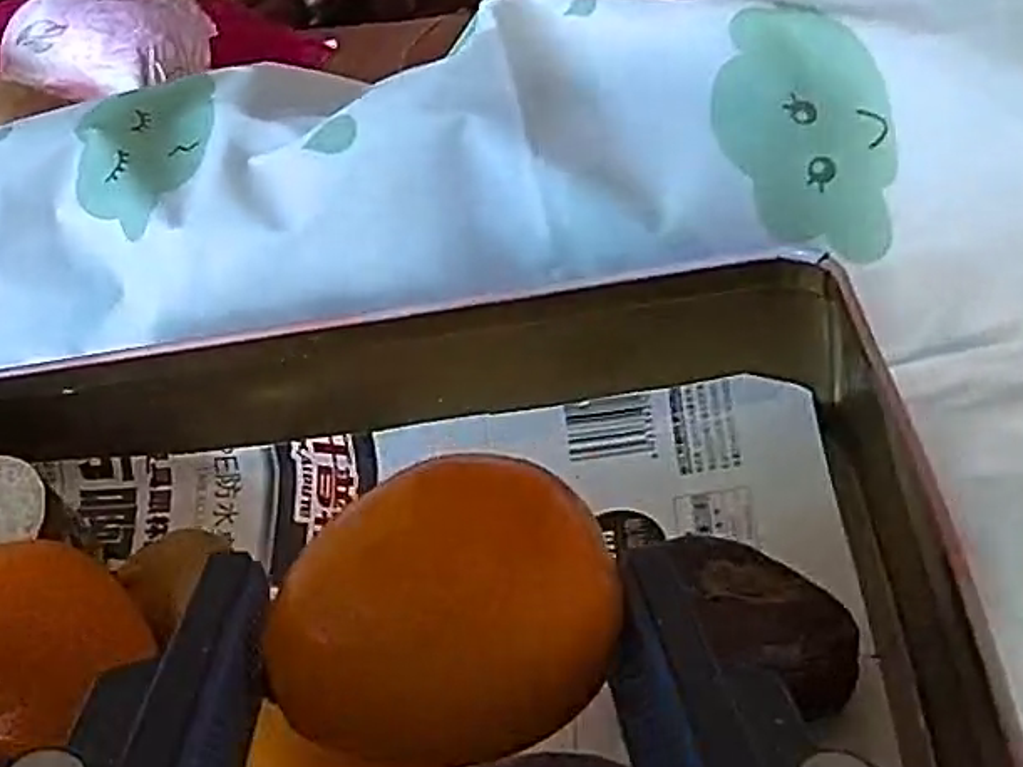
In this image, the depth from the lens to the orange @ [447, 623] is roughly 9.9 centimeters.
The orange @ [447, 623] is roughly 3.7 centimeters across.
